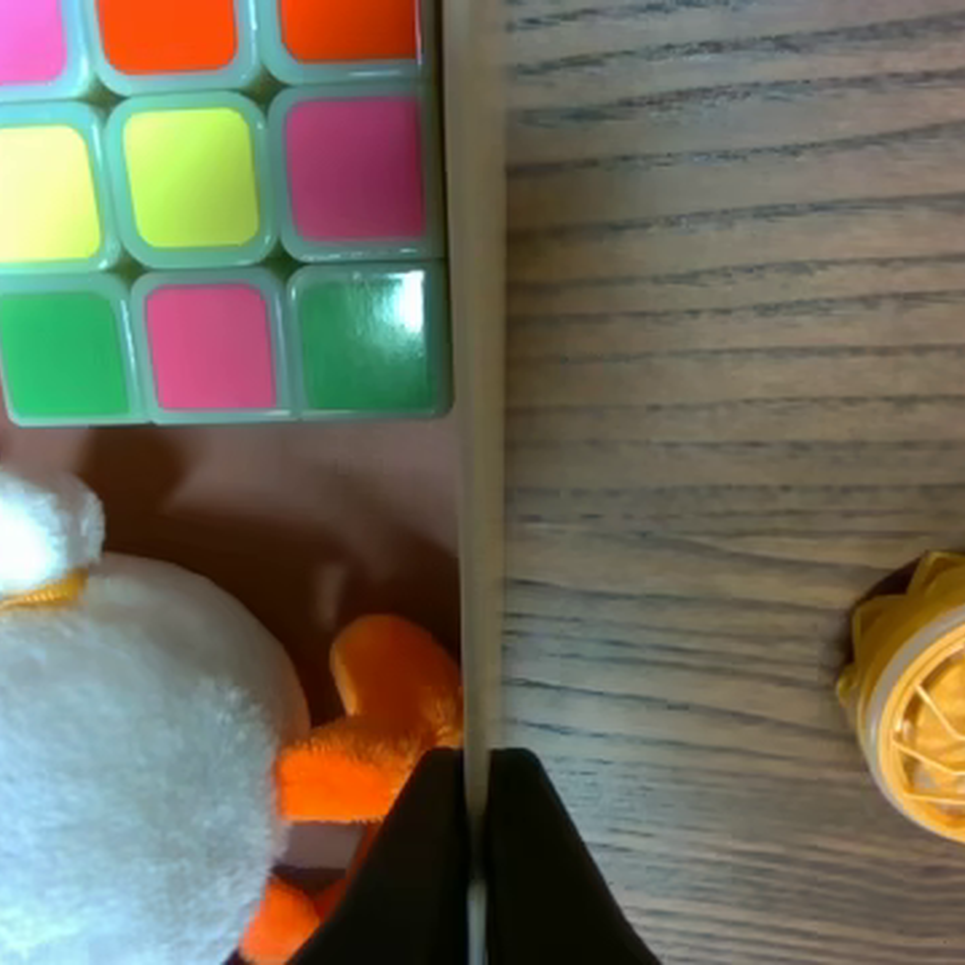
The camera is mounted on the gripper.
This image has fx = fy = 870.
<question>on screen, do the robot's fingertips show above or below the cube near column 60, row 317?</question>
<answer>below</answer>
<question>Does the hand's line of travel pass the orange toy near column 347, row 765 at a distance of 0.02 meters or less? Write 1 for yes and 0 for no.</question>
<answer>0</answer>
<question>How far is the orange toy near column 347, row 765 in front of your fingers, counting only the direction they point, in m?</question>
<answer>0.041 meters</answer>
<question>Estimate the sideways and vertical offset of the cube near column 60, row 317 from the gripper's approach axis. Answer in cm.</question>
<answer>left by 5.3 centimeters, up by 4.3 centimeters</answer>
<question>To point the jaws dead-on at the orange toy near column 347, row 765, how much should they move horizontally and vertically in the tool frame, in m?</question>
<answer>left by 0.020 meters, down by 0.033 meters</answer>
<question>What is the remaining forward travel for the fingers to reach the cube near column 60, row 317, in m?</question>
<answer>0.040 meters</answer>
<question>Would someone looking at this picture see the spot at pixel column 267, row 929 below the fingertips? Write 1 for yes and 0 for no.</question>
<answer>1</answer>
